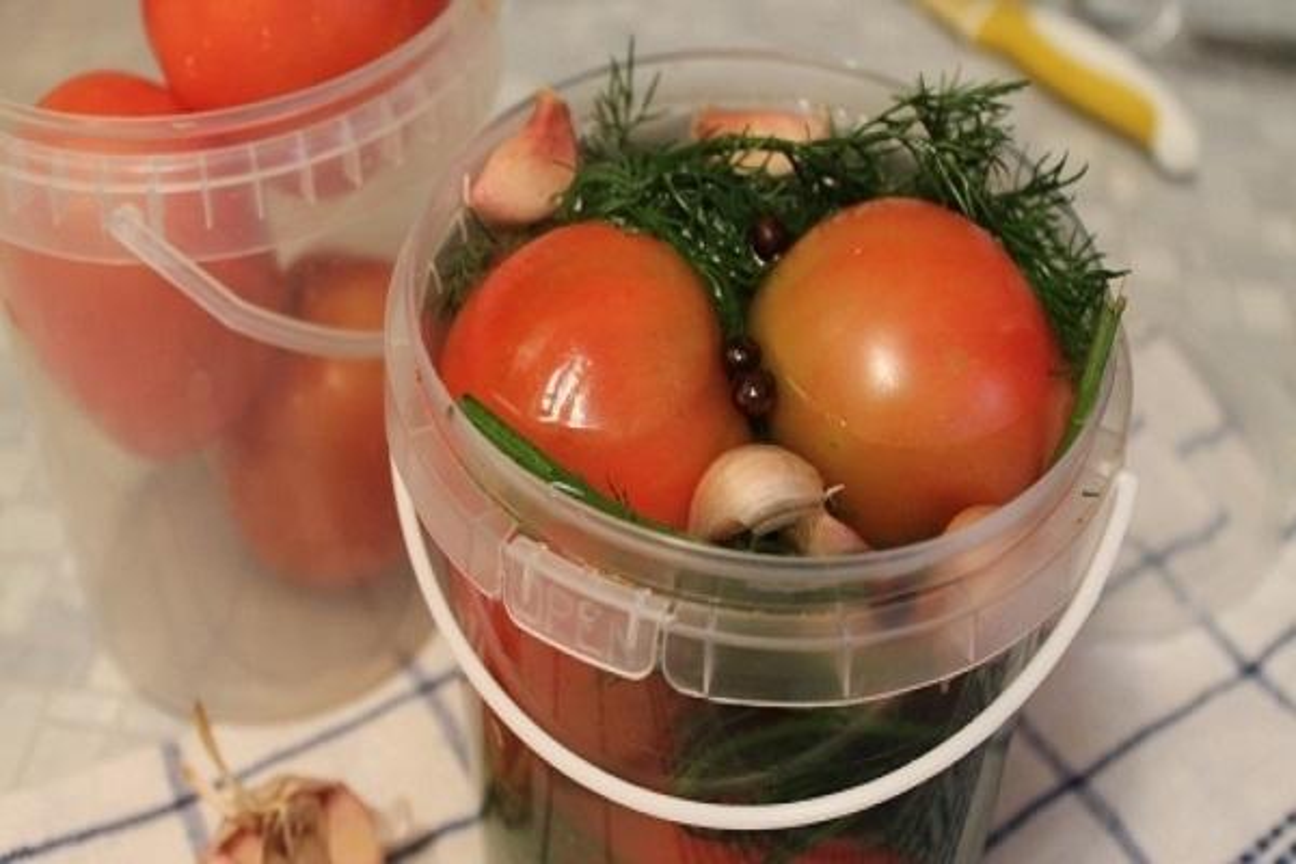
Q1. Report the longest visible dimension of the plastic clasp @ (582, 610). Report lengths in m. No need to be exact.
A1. My estimate is 0.03 meters.

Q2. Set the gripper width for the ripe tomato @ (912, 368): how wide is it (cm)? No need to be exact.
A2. 6 centimeters or so.

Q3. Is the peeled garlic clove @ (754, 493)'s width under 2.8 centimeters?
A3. yes

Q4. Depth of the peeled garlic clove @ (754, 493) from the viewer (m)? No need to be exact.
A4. I'd say 0.41 meters.

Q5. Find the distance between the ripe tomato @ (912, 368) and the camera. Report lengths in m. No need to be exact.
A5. It's 0.43 meters away.

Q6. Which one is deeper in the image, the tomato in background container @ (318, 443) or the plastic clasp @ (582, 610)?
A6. the tomato in background container

